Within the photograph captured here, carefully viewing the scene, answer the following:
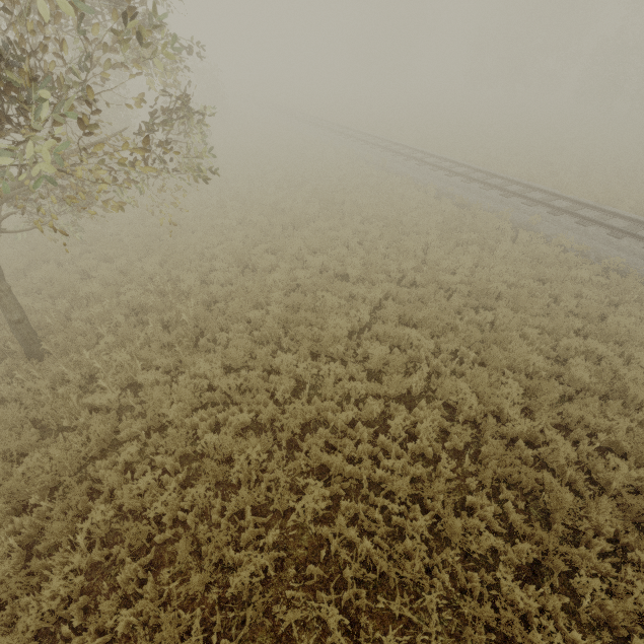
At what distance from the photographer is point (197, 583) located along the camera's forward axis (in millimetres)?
4575

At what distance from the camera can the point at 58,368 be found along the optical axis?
24.1 ft

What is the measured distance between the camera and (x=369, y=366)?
26.6 ft

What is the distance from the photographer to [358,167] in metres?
20.2

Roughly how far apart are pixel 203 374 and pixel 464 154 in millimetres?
22910

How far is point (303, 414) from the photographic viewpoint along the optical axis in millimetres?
6769

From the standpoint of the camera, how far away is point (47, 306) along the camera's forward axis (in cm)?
955

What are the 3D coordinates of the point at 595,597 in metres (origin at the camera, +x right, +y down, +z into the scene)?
(3.90, 3.93, 4.63)

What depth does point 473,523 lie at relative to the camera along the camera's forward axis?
5.21 m

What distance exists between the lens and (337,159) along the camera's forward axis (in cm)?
2204

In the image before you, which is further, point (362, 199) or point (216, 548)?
point (362, 199)

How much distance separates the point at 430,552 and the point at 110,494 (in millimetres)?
5513

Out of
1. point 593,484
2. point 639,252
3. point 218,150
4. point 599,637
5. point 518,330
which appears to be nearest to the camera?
point 599,637

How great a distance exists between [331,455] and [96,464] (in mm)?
4326

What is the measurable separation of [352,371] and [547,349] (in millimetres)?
5115

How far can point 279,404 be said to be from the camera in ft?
24.0

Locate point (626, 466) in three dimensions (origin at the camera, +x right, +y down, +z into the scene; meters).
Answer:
(5.39, 2.55, 5.77)

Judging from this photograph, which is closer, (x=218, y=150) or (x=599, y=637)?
(x=599, y=637)

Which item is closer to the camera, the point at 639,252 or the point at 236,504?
the point at 236,504

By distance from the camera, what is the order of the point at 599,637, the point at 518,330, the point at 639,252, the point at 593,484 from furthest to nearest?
the point at 639,252 → the point at 518,330 → the point at 593,484 → the point at 599,637

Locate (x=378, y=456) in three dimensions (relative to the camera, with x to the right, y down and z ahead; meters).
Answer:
(1.10, 2.61, 6.30)

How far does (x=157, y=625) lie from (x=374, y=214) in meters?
14.0
